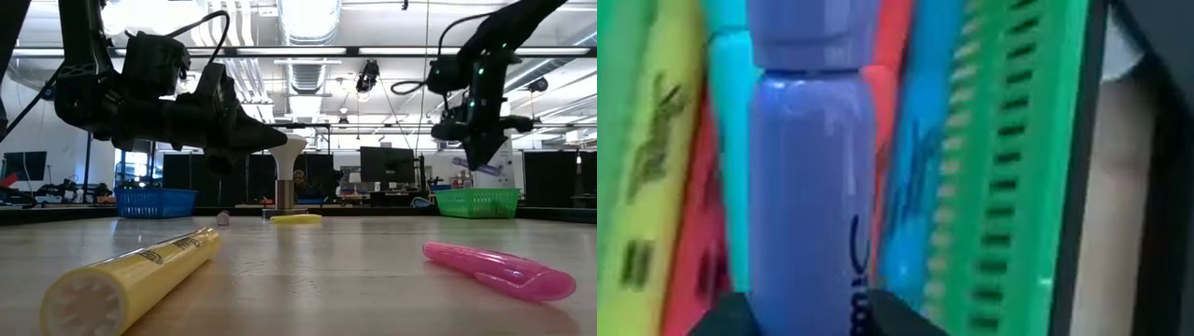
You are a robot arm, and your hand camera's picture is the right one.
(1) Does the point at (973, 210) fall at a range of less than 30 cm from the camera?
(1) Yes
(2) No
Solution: (1) Yes
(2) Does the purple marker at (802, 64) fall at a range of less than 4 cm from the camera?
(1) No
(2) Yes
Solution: (1) No
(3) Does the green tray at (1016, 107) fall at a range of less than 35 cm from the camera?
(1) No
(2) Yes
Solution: (2) Yes
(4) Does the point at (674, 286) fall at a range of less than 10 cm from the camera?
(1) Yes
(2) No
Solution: (2) No
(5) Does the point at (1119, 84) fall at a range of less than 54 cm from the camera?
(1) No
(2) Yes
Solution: (2) Yes
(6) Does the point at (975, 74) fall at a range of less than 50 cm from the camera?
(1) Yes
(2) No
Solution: (1) Yes
